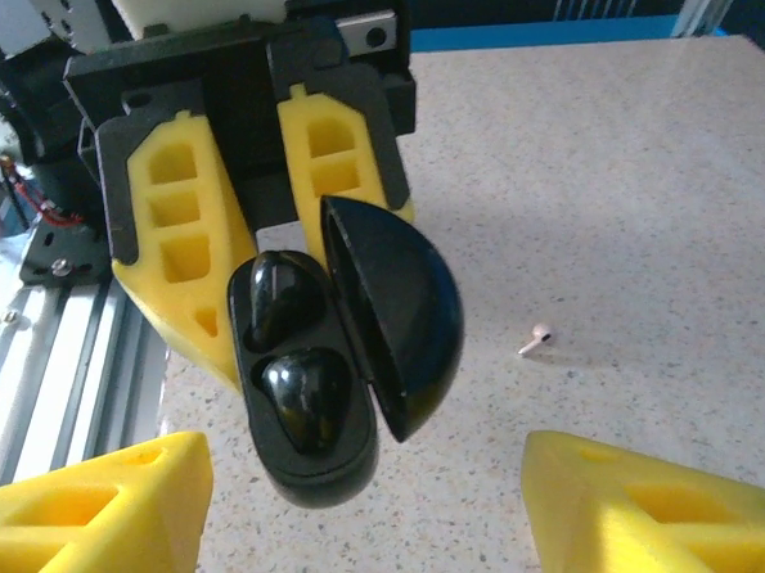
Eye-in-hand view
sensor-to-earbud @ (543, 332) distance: 35.6 centimetres
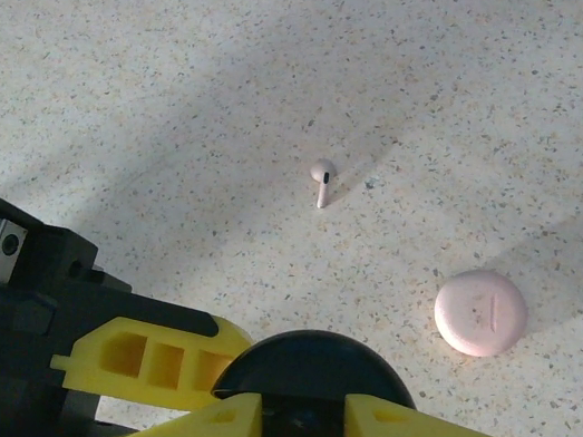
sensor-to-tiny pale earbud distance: 29.1 centimetres
